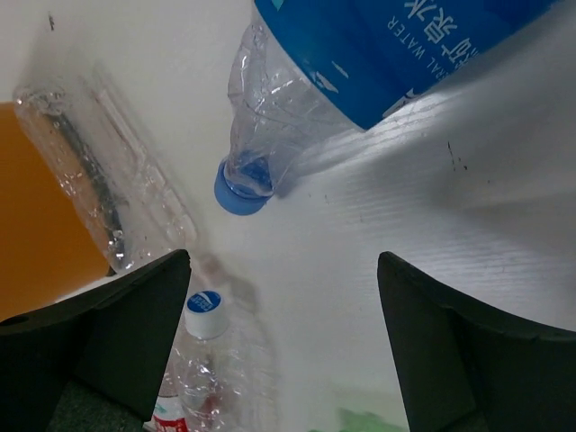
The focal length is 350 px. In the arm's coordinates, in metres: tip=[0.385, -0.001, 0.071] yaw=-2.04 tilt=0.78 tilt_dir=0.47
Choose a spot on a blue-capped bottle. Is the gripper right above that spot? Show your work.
Blue-capped bottle: pixel (322, 69)
Spot straight below the gripper: (350, 215)
Offset right in the image: about 0.021 m (measured in the arm's xy plane; from this camera angle, the point appears left of the landing spot)
Offset up in the image: about 0.076 m
Image right, in the arm's axes = (cos(yaw), sin(yaw)) = (cos(-2.04), sin(-2.04)) = (-0.452, -0.892)
Image up, in the arm's axes = (-sin(yaw), cos(yaw)) = (0.892, -0.452)
Move = offset right * image right + offset up * image up = 0.021 * (-0.452, -0.892) + 0.076 * (0.892, -0.452) = (0.058, -0.053) m
Target = tip + move = (0.385, -0.001) + (0.058, -0.053) = (0.443, -0.054) m
Length of the move = sqrt(0.058^2 + (-0.053)^2) = 0.079 m
Lined up (within 0.02 m)? 0.079 >= 0.02, so no
